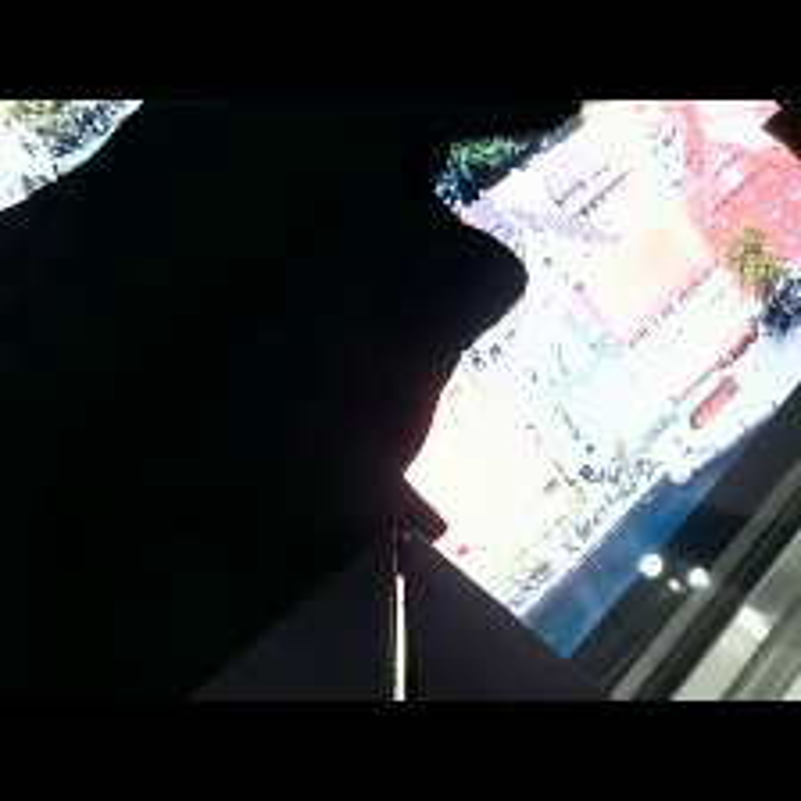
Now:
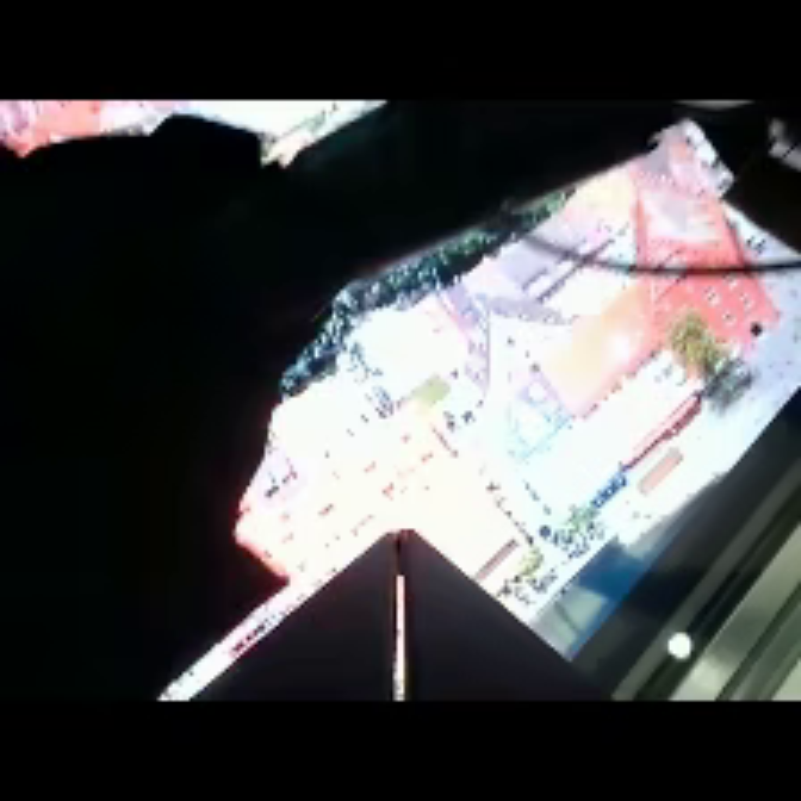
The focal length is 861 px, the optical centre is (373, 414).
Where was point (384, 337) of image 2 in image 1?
hidden
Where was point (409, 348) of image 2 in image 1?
hidden
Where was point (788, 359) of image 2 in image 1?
out of view
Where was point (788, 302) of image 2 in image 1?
out of view
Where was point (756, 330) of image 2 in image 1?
out of view
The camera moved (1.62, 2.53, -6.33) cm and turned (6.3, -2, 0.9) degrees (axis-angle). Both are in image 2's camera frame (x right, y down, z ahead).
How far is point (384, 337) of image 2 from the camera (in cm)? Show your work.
Same point in image 1: hidden, so can't triangulate
Depth ≈ 49.9 cm
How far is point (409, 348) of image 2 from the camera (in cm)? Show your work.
Same point in image 1: hidden, so can't triangulate
Depth ≈ 50.2 cm
